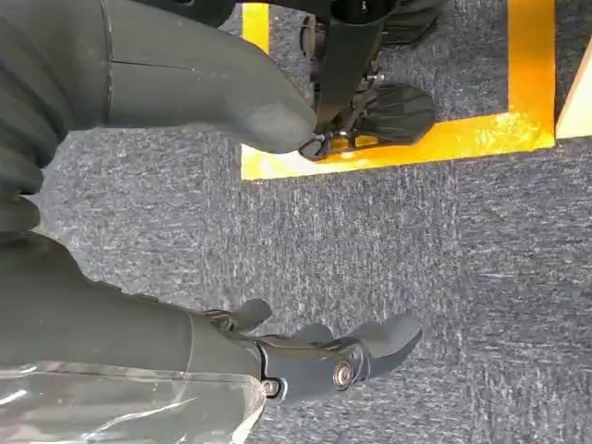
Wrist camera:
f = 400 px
distance camera the surface at (x=425, y=415)
In cm, please. Answer in a sentence. Its depth is about 62 cm.
Say which is more distant from the camera: the surface at (x=326, y=222) or the surface at (x=112, y=267). Answer in a sentence. The surface at (x=112, y=267) lies farther out.
How much distance separates the camera from the surface at (x=573, y=302)? In cm, please. Tell me briefly. Looks like 54 cm.
The surface at (x=585, y=277) is how far from the camera? In cm, please. Answer in a sentence. That's 54 cm.
